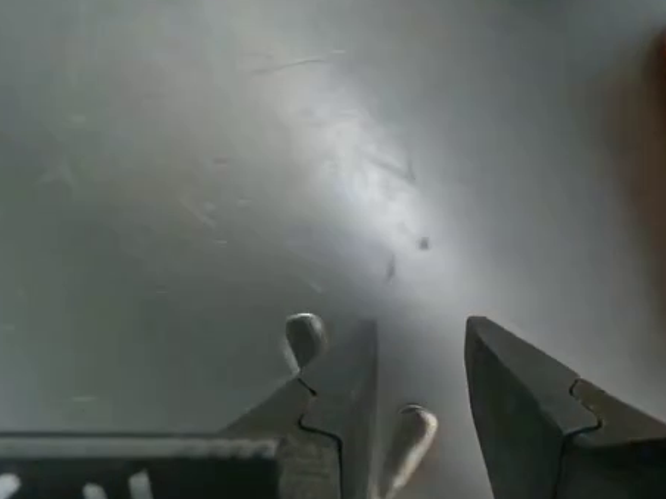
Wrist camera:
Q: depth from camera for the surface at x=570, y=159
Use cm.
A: 21.0 cm
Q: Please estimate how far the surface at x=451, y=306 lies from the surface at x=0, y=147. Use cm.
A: 21.1 cm
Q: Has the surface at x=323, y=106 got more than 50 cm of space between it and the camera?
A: no
